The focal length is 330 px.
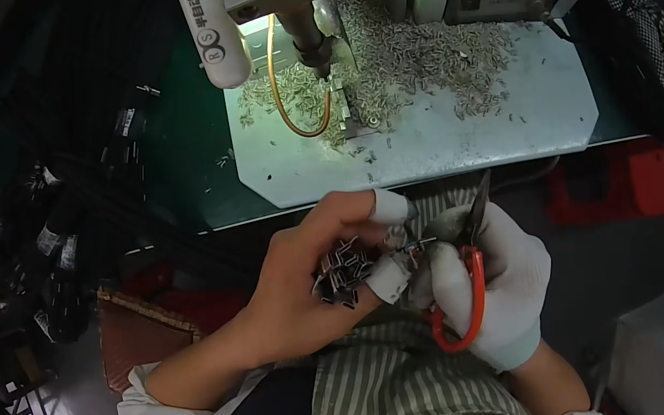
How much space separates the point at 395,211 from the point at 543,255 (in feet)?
0.31

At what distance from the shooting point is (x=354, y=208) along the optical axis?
6.63 inches

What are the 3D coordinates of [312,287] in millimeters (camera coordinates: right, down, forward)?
(-11, 45, 183)

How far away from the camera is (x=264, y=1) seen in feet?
0.32

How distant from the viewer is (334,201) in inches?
6.70

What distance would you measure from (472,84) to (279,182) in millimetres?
210

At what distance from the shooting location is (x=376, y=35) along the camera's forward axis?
0.958 ft

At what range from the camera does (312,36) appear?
150mm

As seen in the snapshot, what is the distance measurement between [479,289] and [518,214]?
1.09 metres

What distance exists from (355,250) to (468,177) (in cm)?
34.7

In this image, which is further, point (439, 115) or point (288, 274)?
point (439, 115)

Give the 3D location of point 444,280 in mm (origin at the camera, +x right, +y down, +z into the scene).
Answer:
(62, 39, 171)

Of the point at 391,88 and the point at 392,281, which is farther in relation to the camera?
the point at 391,88

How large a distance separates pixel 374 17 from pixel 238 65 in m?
0.21

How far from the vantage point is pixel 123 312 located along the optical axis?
0.64 metres

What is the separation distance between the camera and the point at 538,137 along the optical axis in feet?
0.89

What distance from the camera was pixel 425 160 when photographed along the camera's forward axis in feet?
0.95

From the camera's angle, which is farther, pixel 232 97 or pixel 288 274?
pixel 232 97

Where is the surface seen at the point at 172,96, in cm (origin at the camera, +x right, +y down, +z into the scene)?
(-17.5, -12.8, 32.6)

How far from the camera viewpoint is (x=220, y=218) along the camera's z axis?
1.099ft

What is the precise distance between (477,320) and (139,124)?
0.38 m
